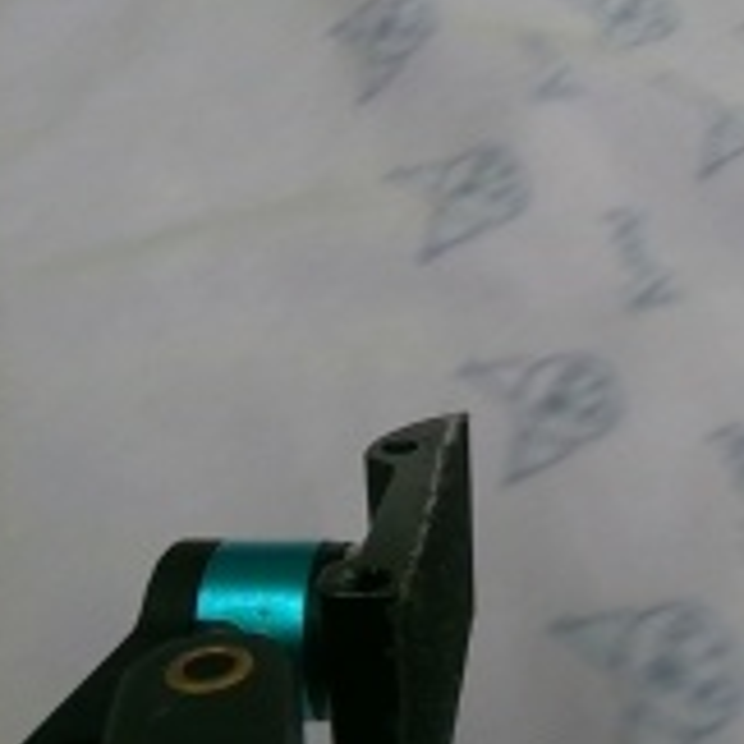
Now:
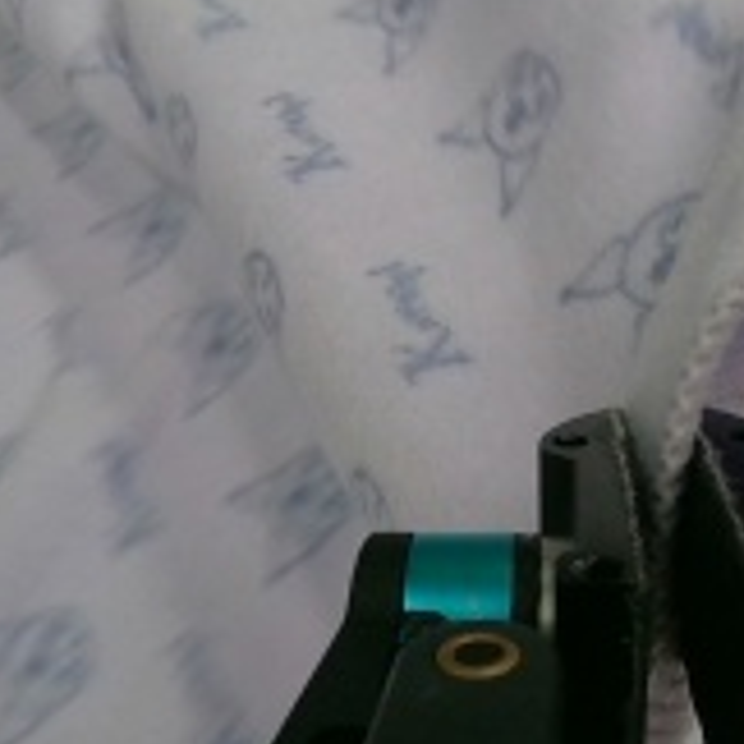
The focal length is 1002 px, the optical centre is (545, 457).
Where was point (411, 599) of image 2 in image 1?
on the gripper
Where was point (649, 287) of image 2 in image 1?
out of view
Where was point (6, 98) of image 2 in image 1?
out of view
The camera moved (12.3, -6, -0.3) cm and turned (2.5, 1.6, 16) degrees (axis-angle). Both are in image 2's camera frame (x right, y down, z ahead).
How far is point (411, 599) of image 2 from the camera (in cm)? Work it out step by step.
Same point in image 1: it moves with the camera, so can't triangulate
Estimated depth ≈ 8.5 cm
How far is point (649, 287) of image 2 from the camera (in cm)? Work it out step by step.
Same point in image 1: out of view, so can't triangulate
Estimated depth ≈ 15.7 cm
